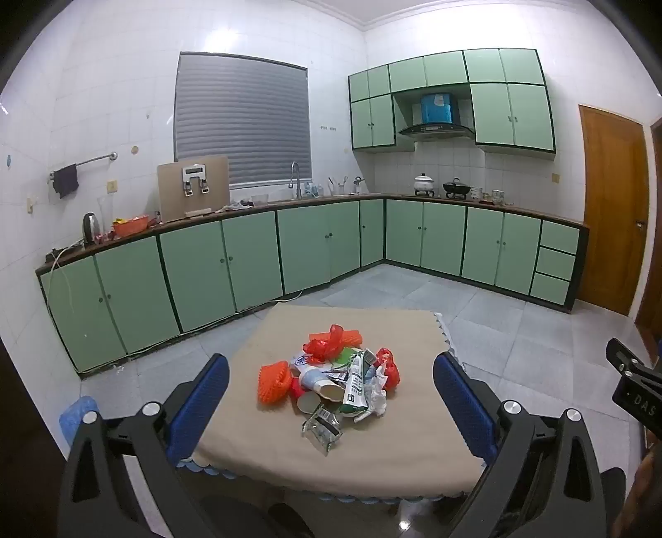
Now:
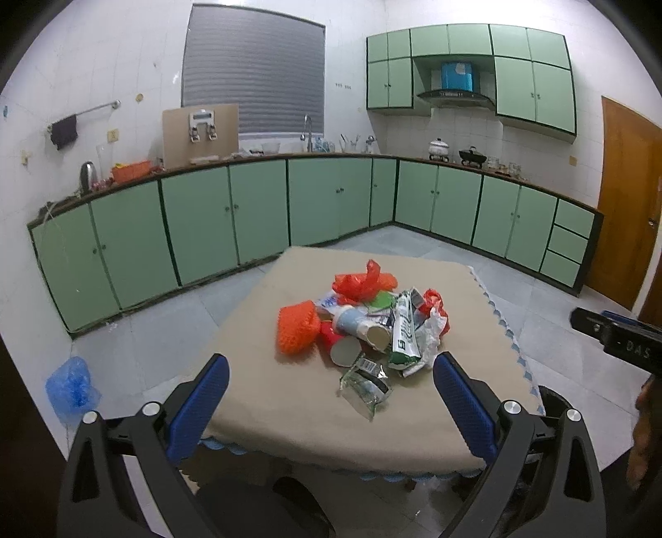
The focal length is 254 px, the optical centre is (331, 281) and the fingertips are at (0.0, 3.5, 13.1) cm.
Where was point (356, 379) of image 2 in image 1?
[314, 424]
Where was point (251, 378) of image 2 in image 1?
[237, 421]
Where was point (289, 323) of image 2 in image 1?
[266, 380]
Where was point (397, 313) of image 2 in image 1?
[350, 371]
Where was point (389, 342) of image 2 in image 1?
[342, 395]
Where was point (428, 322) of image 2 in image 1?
[373, 379]
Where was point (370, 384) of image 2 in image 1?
[324, 429]
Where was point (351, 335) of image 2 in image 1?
[311, 391]
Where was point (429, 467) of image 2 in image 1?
[372, 492]
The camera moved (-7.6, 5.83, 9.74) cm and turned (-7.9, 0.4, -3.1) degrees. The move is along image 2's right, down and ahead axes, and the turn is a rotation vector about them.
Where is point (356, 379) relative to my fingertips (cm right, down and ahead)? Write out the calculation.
Match in image 1: (314, 424)
Lens distortion: too large to triangulate
Depth ≈ 31.6 cm
Right of the camera ≈ 3.3 cm
Down from the camera ≈ 12.8 cm
From the fingertips = (right, down, depth) - fingertips = (3.3, 12.8, 31.6) - (0.0, 3.5, 13.1) = (3.3, 9.3, 18.5) cm
Would closing now pinch that exact spot? no
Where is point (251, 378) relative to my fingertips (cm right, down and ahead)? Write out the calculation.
Match in image 1: (237, 421)
Lens distortion: too large to triangulate
Depth ≈ 34.1 cm
Right of the camera ≈ -11.6 cm
Down from the camera ≈ 14.1 cm
From the fingertips = (right, down, depth) - fingertips = (-11.6, 14.1, 34.1) - (0.0, 3.5, 13.1) = (-11.6, 10.6, 21.0) cm
Would closing now pinch that exact spot? no
